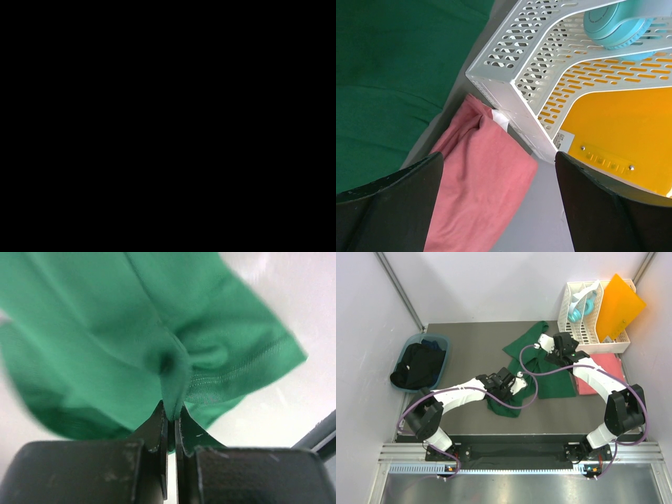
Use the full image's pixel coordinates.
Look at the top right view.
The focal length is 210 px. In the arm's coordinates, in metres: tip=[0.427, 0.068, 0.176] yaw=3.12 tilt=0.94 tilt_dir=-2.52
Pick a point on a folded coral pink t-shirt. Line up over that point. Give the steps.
Folded coral pink t-shirt: at (478, 178)
Going straight down, the gripper lands at: (404, 111)
Error right in the image ~ 0.066 m
Error up in the image ~ -0.103 m
Image right, in the arm's axes = (cos(yaw), sin(yaw)) = (cos(3.12), sin(3.12)) = (-1.000, 0.022)
Image up, in the arm's axes = (-sin(yaw), cos(yaw)) = (-0.022, -1.000)
Move = error right * image right + error up * image up = 0.066 * (-1.000, 0.022) + (-0.103) * (-0.022, -1.000) = (-0.064, 0.104) m
New position = tip + move = (0.427, 0.068) + (-0.064, 0.104) = (0.363, 0.172) m
Distance to move = sqrt((-0.064)**2 + 0.104**2) = 0.122 m
Lined up to begin with (within 0.02 m)? 0.122 >= 0.02, so no
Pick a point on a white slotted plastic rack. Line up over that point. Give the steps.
White slotted plastic rack: at (514, 58)
Going straight down, the gripper lands at: (404, 111)
Error right in the image ~ 0.121 m
Error up in the image ~ 0.062 m
Image right, in the arm's axes = (cos(yaw), sin(yaw)) = (cos(3.12), sin(3.12)) = (-1.000, 0.022)
Image up, in the arm's axes = (-sin(yaw), cos(yaw)) = (-0.022, -1.000)
Move = error right * image right + error up * image up = 0.121 * (-1.000, 0.022) + 0.062 * (-0.022, -1.000) = (-0.122, -0.059) m
New position = tip + move = (0.427, 0.068) + (-0.122, -0.059) = (0.305, 0.009) m
Distance to move = sqrt((-0.122)**2 + (-0.059)**2) = 0.136 m
Lined up to begin with (within 0.02 m)? 0.136 >= 0.02, so no
